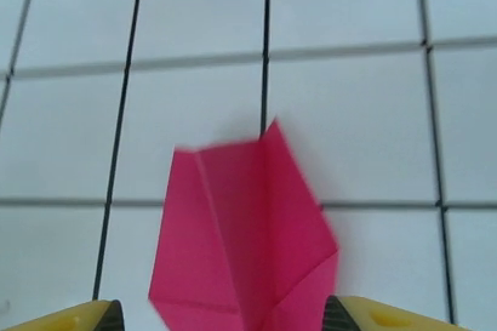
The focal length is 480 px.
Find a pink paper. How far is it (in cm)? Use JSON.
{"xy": [246, 251], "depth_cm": 26.2}
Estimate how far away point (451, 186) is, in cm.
26.2
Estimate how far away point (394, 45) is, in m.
0.298
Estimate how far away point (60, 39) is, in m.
0.369
